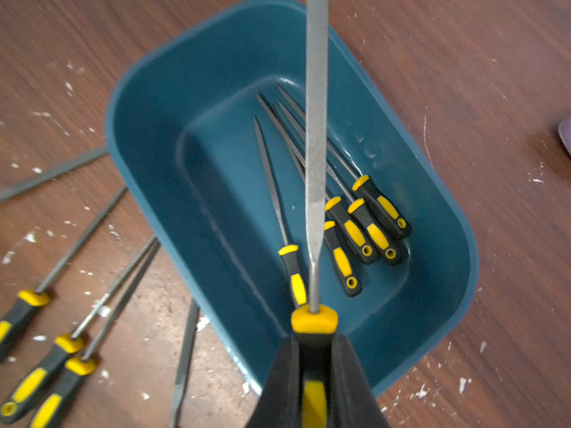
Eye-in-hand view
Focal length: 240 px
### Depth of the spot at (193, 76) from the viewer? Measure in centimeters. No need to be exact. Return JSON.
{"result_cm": 19}

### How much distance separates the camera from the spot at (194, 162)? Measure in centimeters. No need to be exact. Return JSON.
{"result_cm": 23}

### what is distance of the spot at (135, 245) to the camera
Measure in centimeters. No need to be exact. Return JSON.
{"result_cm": 22}

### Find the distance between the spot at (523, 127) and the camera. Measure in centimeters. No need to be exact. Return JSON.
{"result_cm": 24}

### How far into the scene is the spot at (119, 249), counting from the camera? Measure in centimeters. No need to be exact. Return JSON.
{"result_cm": 22}

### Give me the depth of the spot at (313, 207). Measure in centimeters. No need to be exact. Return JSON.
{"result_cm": 9}

